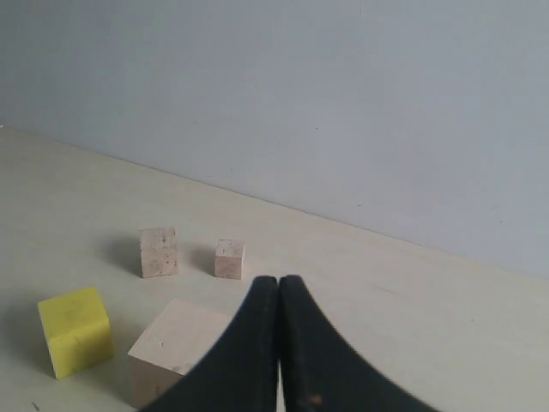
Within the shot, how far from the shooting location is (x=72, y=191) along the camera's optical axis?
2.614 ft

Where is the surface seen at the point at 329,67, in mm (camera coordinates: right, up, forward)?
(89, 191, 663)

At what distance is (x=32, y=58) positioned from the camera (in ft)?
2.998

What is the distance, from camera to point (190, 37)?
2.426ft

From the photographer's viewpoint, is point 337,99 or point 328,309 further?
point 337,99

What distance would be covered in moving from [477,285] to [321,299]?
0.248 meters

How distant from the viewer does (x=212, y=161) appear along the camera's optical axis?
83.5 cm

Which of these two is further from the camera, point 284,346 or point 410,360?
point 410,360

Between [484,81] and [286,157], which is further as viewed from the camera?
[286,157]

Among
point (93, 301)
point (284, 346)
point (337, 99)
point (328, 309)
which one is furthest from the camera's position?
point (337, 99)

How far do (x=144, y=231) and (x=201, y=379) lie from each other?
577 millimetres

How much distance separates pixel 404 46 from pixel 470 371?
1.426 ft

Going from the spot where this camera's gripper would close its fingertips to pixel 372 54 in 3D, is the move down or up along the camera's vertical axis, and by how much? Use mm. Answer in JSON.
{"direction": "up", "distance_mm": 234}

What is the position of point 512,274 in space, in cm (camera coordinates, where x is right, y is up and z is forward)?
(37.9, -13.4, 67.6)

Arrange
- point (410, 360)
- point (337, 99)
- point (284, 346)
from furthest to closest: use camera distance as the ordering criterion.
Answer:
point (337, 99)
point (410, 360)
point (284, 346)

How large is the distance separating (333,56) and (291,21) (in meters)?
0.085

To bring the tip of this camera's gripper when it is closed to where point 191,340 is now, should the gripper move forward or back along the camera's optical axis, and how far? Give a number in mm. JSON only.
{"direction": "forward", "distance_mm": 299}

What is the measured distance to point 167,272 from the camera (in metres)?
0.613

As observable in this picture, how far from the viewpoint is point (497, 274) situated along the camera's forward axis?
673 millimetres

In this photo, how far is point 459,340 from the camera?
549 millimetres

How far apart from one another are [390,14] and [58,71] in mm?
686

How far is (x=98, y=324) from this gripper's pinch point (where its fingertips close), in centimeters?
40.1

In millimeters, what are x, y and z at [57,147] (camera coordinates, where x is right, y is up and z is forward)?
(-486, 95, 960)

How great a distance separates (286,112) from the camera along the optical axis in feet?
2.382

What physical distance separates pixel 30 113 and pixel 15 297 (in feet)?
1.907

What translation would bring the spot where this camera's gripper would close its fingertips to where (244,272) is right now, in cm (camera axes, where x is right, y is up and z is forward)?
(-4.5, -9.0, 51.2)

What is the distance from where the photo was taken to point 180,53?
761 mm
